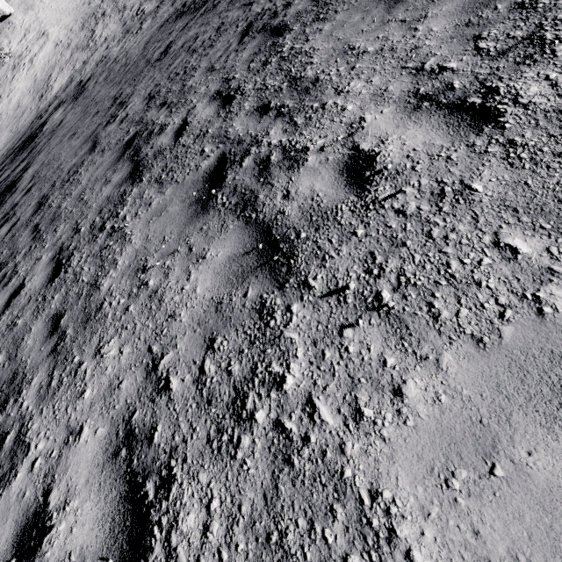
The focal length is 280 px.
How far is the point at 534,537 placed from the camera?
1175mm

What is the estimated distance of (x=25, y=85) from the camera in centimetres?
2705

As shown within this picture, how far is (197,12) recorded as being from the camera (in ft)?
39.5

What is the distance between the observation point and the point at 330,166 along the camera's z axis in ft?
9.46

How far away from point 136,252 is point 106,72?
1873 centimetres

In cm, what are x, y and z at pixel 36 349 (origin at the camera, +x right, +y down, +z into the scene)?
(-305, 85, 351)

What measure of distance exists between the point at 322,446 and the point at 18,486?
277 centimetres

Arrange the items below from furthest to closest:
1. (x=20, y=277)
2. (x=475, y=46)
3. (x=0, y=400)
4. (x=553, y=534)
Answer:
(x=20, y=277) > (x=0, y=400) > (x=475, y=46) > (x=553, y=534)

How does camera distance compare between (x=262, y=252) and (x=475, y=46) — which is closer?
(x=262, y=252)

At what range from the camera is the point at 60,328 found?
11.5 feet

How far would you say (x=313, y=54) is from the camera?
4406mm

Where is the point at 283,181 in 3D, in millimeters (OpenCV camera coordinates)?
(24, -1097, 3092)

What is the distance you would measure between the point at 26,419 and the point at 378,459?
3.44 metres

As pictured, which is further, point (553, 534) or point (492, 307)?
point (492, 307)

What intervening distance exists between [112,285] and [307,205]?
8.50 ft

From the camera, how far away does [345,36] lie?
4.23 metres

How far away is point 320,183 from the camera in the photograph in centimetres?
282

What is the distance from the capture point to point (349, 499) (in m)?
1.49

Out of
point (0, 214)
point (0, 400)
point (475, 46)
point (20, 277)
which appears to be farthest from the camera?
point (0, 214)

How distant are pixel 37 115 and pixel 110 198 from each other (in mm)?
25528

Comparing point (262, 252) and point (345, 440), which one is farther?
point (262, 252)

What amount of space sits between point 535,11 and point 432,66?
3.25ft

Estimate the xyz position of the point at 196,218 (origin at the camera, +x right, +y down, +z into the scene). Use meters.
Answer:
(-1.04, -0.77, 3.46)
